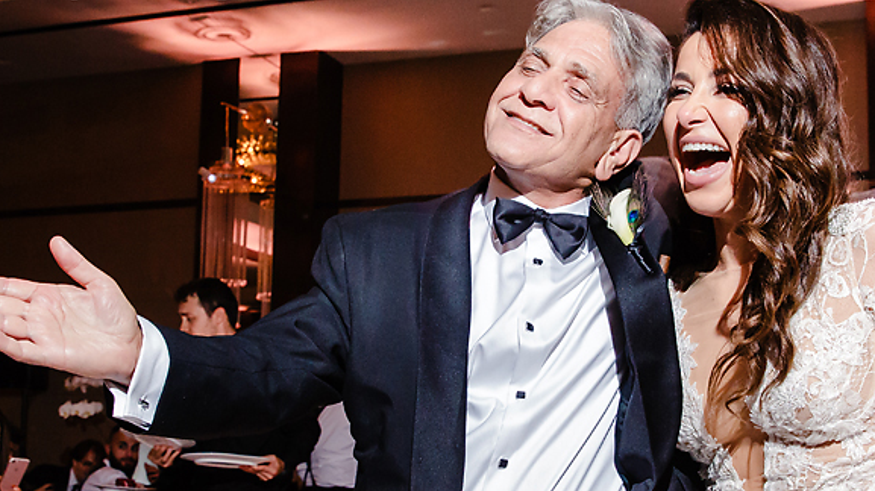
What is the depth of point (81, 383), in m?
8.40
